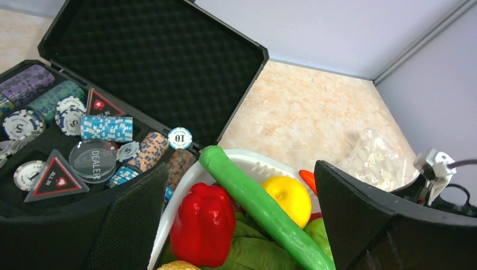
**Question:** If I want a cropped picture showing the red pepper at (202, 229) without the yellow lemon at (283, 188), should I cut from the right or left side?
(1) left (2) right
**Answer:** 2

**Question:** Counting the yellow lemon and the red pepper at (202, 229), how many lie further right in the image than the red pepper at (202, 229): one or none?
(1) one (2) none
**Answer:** 1

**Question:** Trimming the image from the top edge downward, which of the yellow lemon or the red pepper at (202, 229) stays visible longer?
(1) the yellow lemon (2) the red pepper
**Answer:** 2

